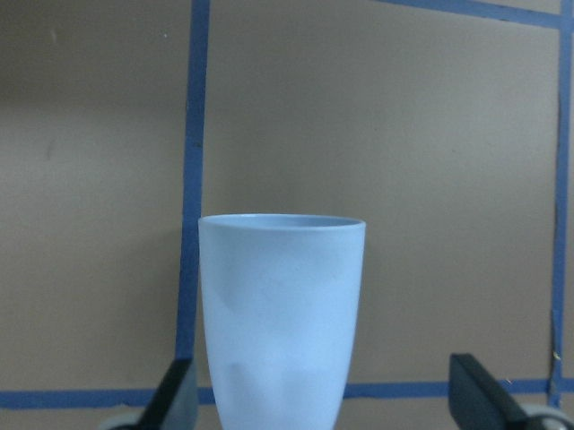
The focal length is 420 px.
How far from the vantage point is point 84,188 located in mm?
214

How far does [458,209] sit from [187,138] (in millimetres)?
170

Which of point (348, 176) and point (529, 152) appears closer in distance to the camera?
point (348, 176)

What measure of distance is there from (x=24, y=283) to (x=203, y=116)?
124 mm

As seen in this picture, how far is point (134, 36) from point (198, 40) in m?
0.033

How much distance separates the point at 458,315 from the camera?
261 millimetres

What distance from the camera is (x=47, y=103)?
210mm

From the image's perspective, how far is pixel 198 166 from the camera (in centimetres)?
22.7

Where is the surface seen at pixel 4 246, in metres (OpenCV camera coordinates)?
(-0.140, 0.015, 0.206)

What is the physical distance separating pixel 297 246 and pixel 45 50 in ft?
0.547

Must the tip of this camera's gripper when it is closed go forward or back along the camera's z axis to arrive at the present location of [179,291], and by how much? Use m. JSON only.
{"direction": "forward", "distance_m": 0.063}

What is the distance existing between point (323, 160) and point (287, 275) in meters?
0.101

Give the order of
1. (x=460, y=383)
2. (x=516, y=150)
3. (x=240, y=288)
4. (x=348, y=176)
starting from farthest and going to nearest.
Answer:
(x=516, y=150) → (x=348, y=176) → (x=240, y=288) → (x=460, y=383)

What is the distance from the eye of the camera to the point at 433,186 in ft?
0.846

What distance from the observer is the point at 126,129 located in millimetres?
219

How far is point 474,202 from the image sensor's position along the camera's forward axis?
10.39 inches

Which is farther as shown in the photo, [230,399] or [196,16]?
[196,16]

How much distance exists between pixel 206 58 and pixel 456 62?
0.509 feet

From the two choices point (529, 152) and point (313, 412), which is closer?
point (313, 412)

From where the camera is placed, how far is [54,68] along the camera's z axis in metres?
0.211

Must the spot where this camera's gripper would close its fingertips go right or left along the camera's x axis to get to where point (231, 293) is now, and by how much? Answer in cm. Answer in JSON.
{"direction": "left", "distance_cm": 3.5}

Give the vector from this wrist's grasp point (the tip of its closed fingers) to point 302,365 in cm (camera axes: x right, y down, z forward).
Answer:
(-0.6, 0.3, 0.9)

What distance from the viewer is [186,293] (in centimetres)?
22.5

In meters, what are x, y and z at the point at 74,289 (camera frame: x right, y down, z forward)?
(-0.109, 0.038, 0.212)

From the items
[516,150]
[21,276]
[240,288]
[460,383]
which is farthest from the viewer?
[516,150]

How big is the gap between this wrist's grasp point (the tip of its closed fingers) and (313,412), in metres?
0.031

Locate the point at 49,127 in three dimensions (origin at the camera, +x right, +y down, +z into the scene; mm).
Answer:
(-121, -45, 211)
